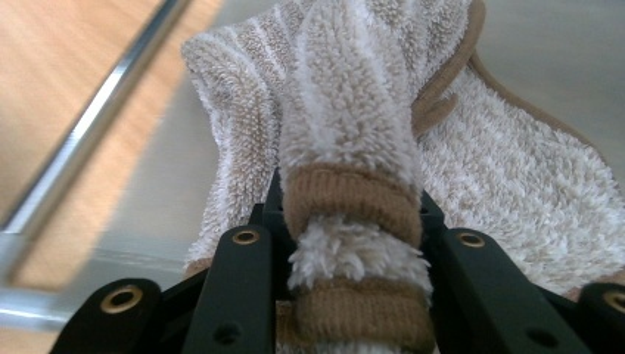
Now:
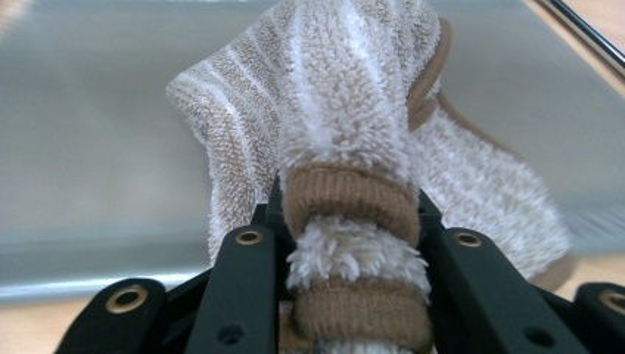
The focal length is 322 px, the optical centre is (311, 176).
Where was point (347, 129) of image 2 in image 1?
moved
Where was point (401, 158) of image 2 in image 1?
moved
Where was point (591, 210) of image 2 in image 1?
out of view
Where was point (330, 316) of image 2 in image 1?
moved
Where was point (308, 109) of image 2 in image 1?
moved
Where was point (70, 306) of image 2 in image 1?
out of view
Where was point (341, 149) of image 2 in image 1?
moved
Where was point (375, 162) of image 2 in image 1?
moved
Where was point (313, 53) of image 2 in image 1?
moved
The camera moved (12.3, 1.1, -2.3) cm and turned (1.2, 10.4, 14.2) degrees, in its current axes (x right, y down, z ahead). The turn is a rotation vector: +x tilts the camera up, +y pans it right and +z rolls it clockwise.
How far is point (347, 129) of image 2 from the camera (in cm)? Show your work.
In image 1: it moved, so can't triangulate
Estimated depth ~ 7.6 cm
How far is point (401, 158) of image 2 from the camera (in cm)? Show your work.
In image 1: it moved, so can't triangulate
Estimated depth ~ 7.3 cm
